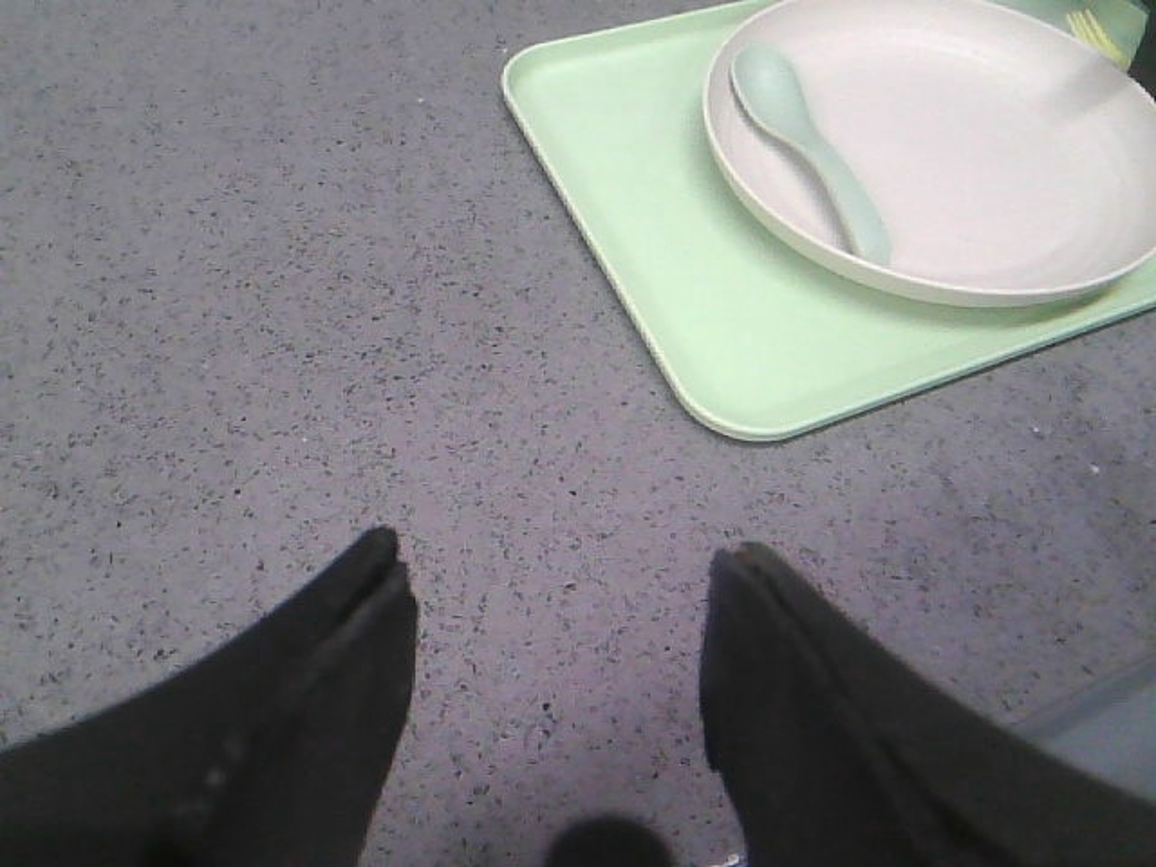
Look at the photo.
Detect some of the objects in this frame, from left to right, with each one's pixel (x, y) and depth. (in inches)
- light green tray: [755, 340]; 14.8 in
- pale green spoon: [764, 83]; 17.9 in
- white plate: [1006, 161]; 17.7 in

